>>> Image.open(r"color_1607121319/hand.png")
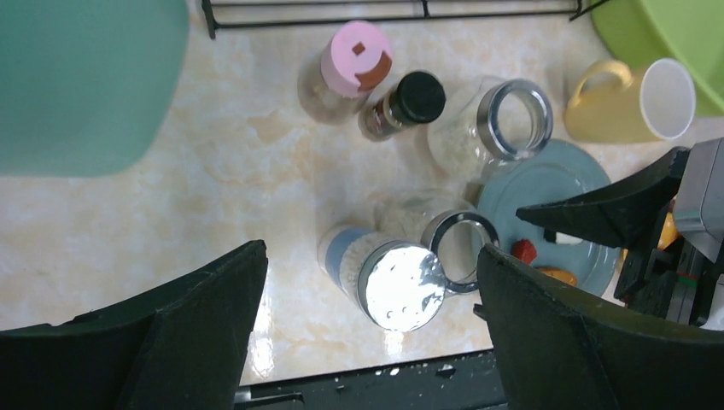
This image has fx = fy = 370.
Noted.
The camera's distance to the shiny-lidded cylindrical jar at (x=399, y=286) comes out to 22.8 cm.
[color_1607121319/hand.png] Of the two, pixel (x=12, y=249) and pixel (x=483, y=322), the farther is pixel (x=483, y=322).
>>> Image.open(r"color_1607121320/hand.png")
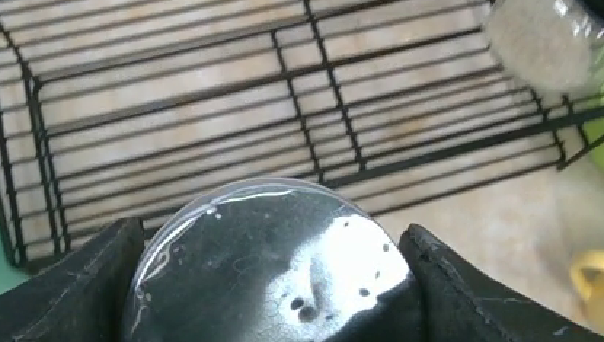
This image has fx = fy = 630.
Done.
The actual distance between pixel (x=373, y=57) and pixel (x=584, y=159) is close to 20.9 cm.
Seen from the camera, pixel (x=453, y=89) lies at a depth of 58.1 cm.
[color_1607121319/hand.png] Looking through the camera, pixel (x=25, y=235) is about 28.9 cm away.
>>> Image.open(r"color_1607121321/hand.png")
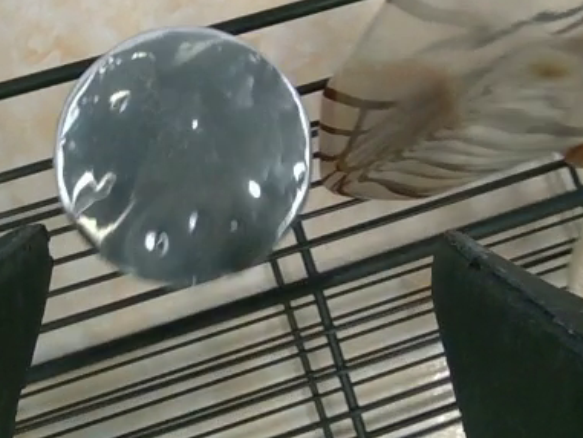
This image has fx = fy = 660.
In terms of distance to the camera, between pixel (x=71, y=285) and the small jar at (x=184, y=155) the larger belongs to pixel (x=71, y=285).
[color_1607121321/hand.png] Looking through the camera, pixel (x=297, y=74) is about 44.7 cm away.
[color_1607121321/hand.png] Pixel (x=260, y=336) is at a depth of 42.6 cm.
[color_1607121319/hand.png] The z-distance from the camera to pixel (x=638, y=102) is 35.9 cm.
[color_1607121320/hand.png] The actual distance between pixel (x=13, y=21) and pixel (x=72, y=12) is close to 5.3 cm.
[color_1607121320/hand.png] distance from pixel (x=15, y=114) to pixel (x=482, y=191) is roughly 41.0 cm
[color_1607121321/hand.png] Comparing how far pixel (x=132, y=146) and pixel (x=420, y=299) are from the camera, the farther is pixel (x=420, y=299).
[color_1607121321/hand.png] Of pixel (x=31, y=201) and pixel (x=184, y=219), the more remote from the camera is pixel (x=31, y=201).
